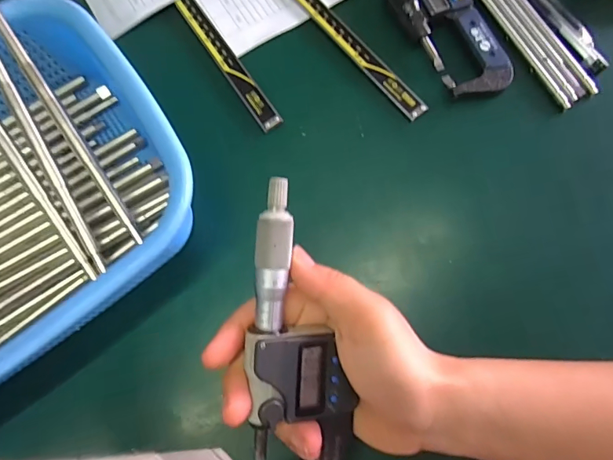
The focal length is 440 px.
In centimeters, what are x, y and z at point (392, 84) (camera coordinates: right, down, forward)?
(6.5, -11.0, 32.2)

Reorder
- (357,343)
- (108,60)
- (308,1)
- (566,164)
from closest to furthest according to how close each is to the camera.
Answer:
(357,343)
(108,60)
(566,164)
(308,1)

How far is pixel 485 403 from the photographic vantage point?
21.5 centimetres

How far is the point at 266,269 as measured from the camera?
223 mm

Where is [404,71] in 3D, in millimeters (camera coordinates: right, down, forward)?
(76, -123, 330)

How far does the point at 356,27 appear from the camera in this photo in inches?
13.51

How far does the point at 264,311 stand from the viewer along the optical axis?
225 millimetres

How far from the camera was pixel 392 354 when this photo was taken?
0.677ft

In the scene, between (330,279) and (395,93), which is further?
(395,93)

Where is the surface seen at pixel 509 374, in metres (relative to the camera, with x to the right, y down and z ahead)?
(0.100, 0.070, 0.223)

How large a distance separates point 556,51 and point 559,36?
15 millimetres

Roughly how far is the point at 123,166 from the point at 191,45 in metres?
0.110

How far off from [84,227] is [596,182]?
1.100 ft

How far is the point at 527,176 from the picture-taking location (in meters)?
0.292

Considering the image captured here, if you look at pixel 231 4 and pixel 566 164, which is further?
pixel 231 4

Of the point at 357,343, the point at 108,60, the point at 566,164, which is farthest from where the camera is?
the point at 566,164

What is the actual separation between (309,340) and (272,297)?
0.027 metres

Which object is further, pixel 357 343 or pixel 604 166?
pixel 604 166

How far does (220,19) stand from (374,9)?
4.89 inches

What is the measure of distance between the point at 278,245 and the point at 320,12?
21.6 centimetres

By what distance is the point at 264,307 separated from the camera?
225 millimetres

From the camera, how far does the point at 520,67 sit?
315 mm

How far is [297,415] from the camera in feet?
0.743
